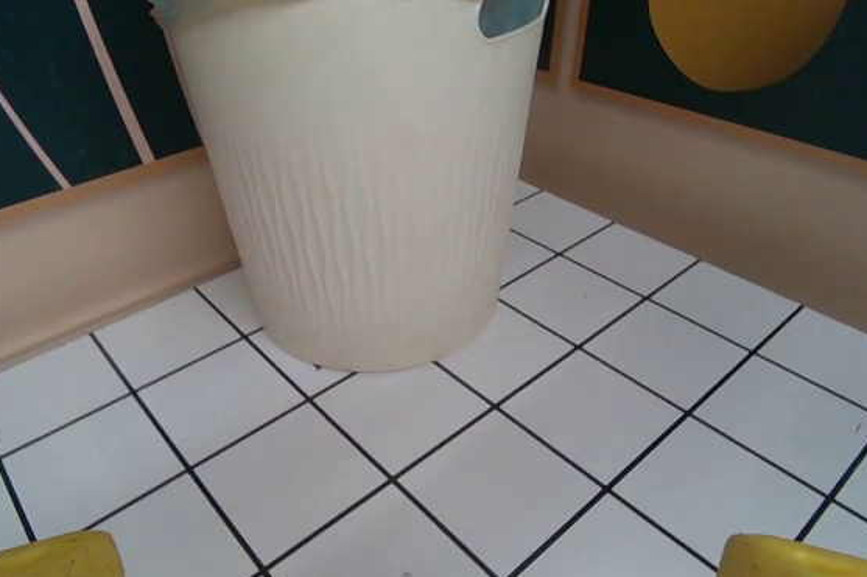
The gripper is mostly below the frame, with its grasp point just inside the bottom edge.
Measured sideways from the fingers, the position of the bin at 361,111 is 30mm to the left.
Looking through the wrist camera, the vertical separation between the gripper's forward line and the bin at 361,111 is 33mm up.
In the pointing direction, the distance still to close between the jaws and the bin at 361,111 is 302mm.
